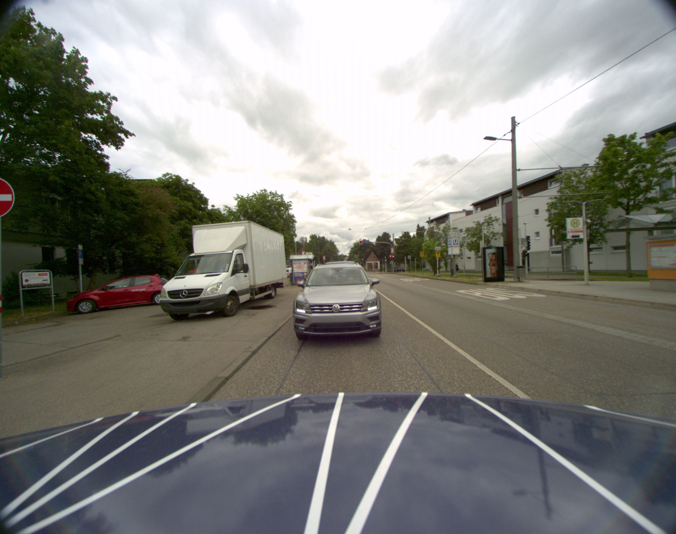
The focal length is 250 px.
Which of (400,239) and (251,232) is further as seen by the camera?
(400,239)

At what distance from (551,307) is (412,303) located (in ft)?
15.5

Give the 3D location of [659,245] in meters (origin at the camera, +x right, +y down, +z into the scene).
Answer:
(11.28, -0.73, 8.48)

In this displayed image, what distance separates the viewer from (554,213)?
77.1 ft

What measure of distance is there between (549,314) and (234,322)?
32.5 feet

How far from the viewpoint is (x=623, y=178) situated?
1530cm

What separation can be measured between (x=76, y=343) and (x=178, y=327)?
2.08 meters

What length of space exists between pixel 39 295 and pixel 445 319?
19.2 m

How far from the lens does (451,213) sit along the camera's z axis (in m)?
45.9

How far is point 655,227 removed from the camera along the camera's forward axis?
7642mm

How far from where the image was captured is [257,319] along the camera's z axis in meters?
8.11

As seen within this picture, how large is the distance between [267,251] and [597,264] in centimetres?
3081

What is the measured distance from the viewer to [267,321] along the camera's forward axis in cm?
775

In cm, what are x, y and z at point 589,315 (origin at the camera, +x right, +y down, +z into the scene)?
(738, 144, 710)

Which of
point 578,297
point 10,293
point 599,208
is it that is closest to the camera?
point 578,297

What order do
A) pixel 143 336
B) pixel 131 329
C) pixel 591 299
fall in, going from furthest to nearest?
pixel 591 299, pixel 131 329, pixel 143 336

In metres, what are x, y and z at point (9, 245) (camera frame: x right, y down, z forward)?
(-18.67, -1.24, 14.31)

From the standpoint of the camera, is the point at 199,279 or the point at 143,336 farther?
the point at 199,279

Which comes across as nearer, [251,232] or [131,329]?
[131,329]

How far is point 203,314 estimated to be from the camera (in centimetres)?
714

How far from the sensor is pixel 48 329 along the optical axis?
292 inches

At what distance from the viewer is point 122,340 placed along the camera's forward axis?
6278mm

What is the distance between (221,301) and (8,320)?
9829 millimetres
